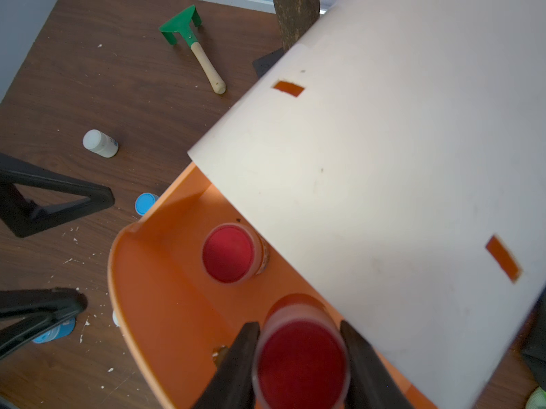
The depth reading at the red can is 2.7 inches.
